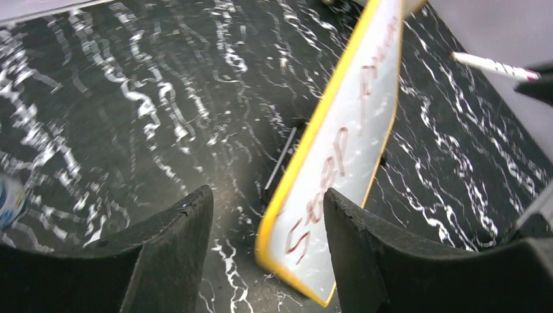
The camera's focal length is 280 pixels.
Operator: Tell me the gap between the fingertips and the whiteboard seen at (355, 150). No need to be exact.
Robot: 19 cm.
